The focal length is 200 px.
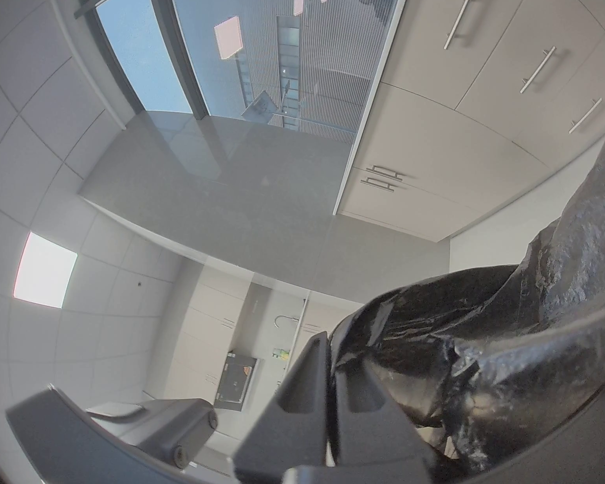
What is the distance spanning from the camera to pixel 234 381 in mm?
2255

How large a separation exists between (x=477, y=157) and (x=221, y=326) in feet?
9.198

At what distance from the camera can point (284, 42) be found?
0.778 m

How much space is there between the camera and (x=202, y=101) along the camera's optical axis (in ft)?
4.246

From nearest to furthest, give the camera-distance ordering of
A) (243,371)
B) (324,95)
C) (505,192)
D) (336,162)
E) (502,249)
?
(505,192), (502,249), (324,95), (336,162), (243,371)

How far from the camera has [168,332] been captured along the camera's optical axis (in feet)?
8.416

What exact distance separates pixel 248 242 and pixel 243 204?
0.232 metres

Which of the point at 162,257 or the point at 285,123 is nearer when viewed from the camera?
the point at 285,123

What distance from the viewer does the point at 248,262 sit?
1.060 metres

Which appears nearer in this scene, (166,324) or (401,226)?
(401,226)

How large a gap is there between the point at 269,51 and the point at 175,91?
3.037 feet

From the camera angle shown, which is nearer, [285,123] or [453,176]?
[453,176]

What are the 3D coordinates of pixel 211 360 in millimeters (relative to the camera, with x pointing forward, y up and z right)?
(2246, -1459, -1153)

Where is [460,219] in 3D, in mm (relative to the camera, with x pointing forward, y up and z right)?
(820, 101, 778)

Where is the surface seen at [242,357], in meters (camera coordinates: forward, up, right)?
(2.363, -1.458, -0.783)

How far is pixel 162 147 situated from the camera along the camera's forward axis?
51.77 inches

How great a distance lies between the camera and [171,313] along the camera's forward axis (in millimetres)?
2664

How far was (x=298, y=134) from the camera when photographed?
1349 millimetres

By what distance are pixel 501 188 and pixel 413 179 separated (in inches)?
14.46

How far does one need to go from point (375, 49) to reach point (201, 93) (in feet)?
4.182

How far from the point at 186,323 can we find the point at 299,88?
2.809 metres

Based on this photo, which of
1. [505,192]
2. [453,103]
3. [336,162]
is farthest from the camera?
[336,162]

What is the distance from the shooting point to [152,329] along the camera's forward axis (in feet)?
8.103
